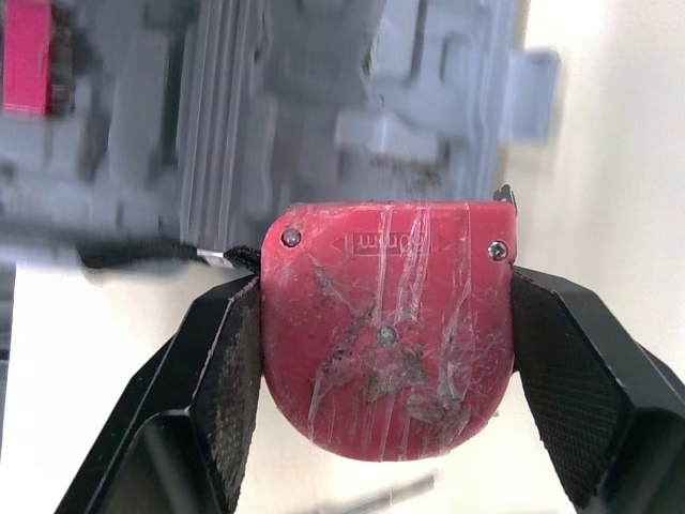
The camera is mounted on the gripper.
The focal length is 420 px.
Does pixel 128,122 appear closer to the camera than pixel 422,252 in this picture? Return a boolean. False
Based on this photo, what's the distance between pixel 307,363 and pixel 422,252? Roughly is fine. 3 centimeters.
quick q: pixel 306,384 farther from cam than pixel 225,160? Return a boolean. False
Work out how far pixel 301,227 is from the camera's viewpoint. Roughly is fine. 9 centimeters.
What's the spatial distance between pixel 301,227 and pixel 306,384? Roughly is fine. 3 centimeters.
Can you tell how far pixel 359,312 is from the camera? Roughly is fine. 9 centimeters.
